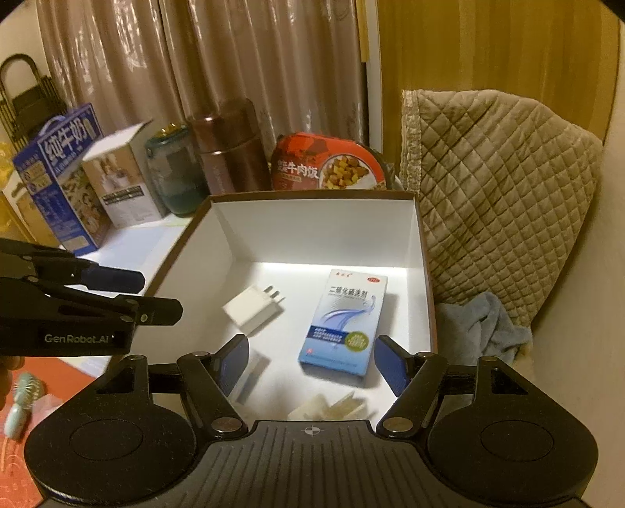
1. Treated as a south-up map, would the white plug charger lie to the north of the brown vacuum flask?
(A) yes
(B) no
A
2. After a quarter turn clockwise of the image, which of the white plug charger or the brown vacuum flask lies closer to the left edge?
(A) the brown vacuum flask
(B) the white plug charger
B
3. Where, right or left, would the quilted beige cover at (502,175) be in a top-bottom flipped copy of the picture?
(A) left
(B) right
B
